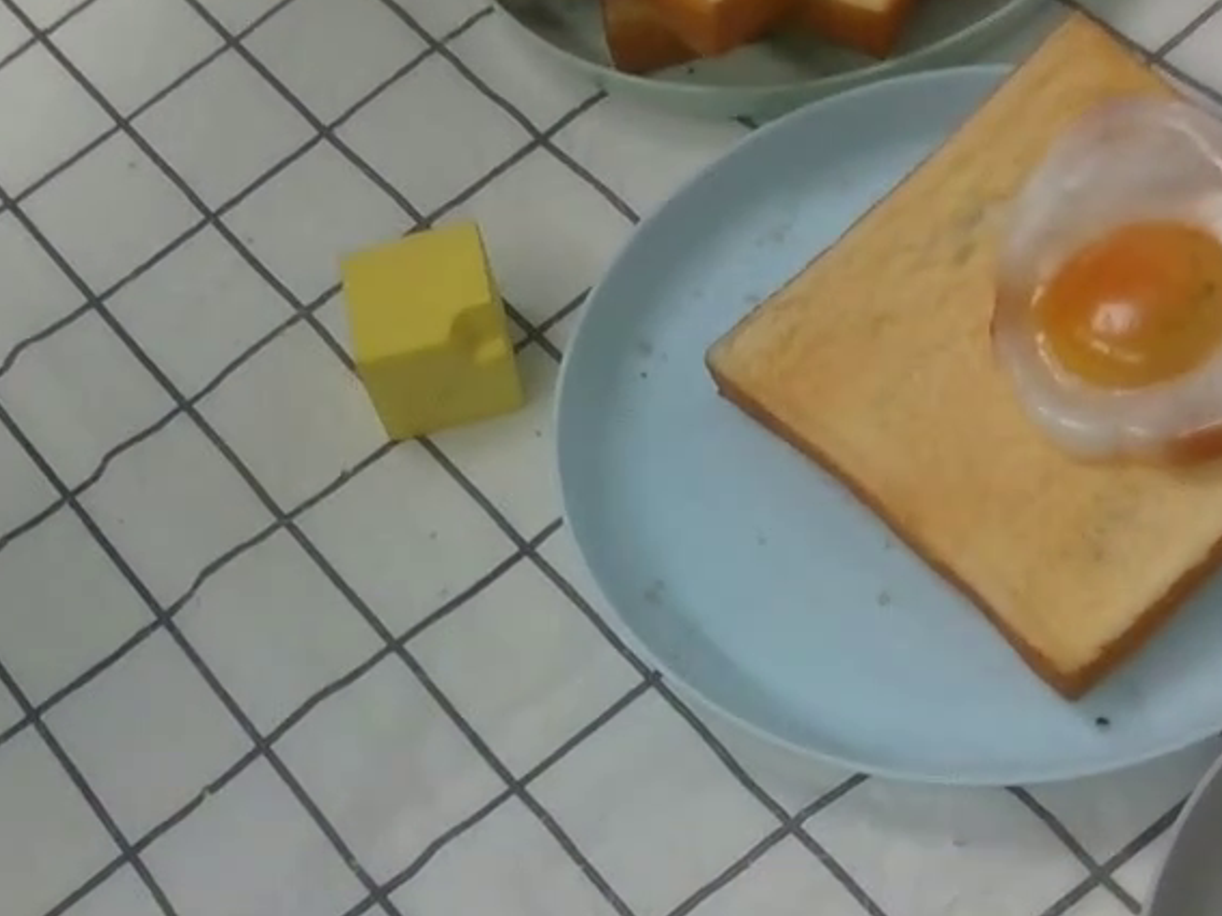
What's the yellow cube's width? (in mm) Digits only. -> 38
Could you estimate how far the yellow cube is from the camera? (in mm) Digits only. -> 460
